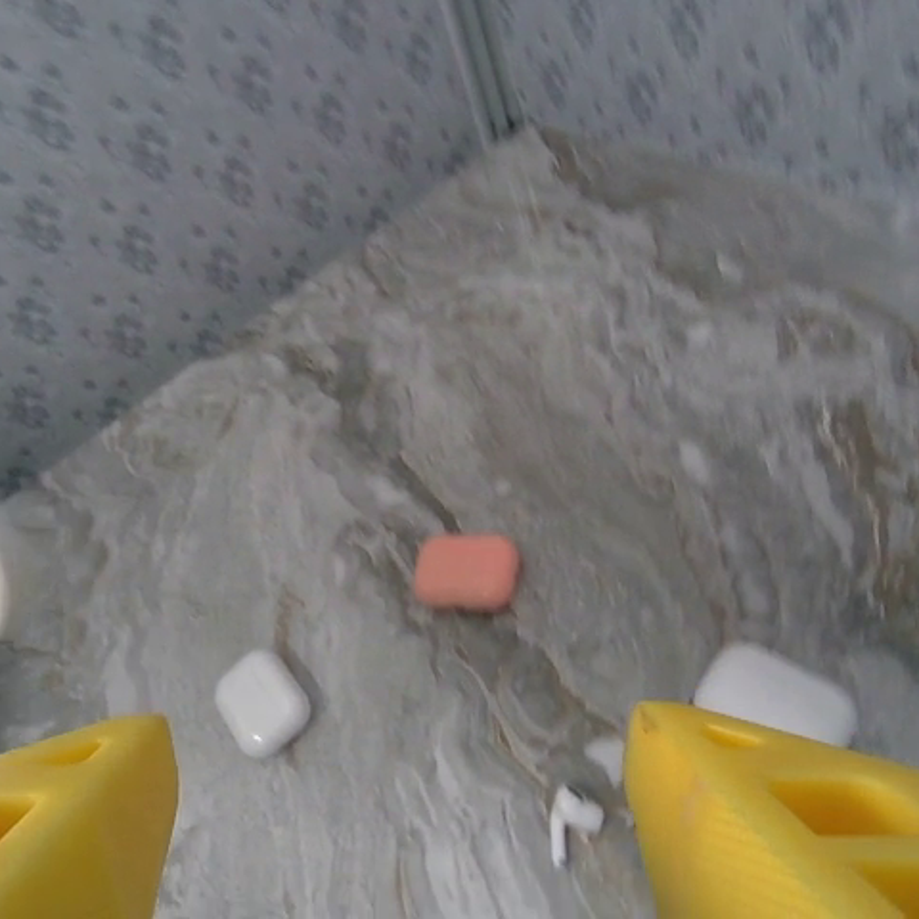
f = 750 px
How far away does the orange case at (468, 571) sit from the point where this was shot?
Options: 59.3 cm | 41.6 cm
41.6 cm
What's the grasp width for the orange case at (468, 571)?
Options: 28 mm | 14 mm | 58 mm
58 mm
